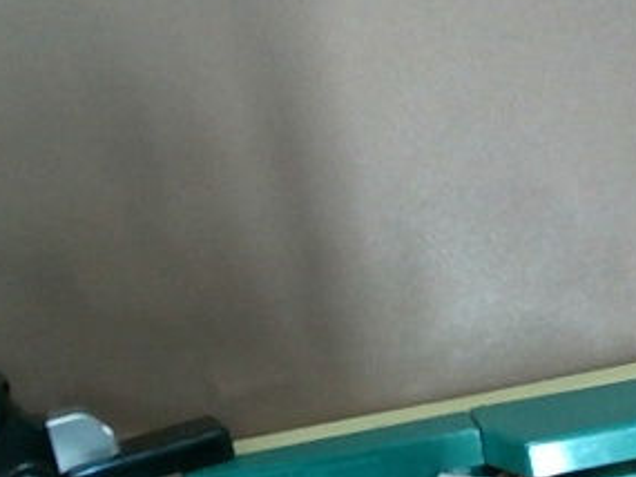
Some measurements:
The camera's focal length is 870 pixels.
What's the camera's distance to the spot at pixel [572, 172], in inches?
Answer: 8.6 in from the camera.
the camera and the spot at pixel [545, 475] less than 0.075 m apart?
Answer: nope
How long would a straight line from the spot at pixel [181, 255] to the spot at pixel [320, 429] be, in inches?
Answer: 2.2 in or so.
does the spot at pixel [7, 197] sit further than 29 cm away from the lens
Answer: nope
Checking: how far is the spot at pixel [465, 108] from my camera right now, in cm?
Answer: It's 21.9 cm away.
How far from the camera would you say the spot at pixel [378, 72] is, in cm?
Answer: 22.0 cm.
